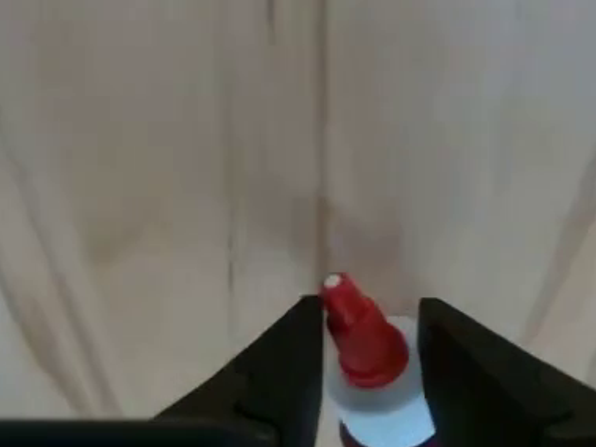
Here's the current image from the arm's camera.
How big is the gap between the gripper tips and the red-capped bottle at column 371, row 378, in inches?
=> 0.5 inches
